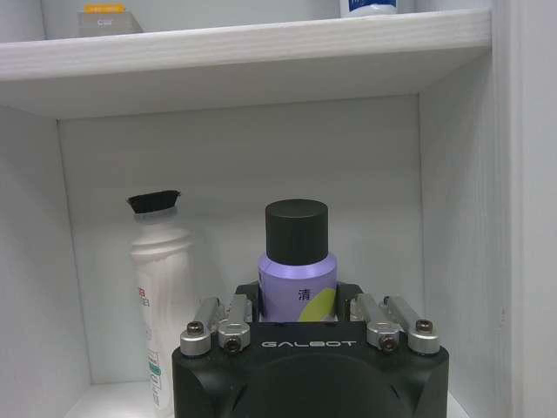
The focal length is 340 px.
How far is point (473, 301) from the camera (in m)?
0.188
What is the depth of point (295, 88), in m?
0.209
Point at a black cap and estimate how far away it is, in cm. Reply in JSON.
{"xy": [297, 222], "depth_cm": 18.3}
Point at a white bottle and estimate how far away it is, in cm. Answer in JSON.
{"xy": [159, 252], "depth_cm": 20.3}
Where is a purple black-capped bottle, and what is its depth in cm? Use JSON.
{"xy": [297, 266], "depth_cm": 18.9}
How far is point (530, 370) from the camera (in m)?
0.150
